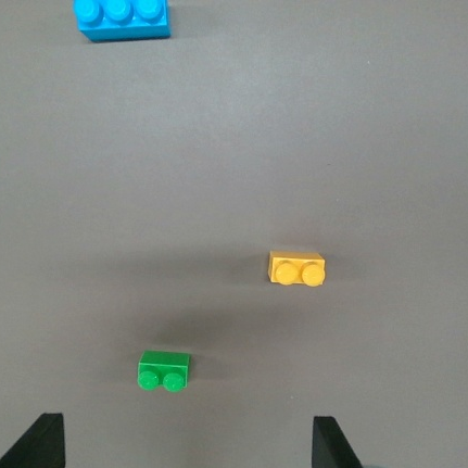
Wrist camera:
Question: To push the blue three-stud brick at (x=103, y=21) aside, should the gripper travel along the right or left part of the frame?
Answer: left

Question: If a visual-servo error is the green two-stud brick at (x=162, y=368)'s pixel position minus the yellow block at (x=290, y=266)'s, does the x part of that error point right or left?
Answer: left

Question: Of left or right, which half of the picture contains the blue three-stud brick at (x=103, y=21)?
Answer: left

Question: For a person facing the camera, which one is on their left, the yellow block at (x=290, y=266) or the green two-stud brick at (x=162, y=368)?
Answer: the yellow block

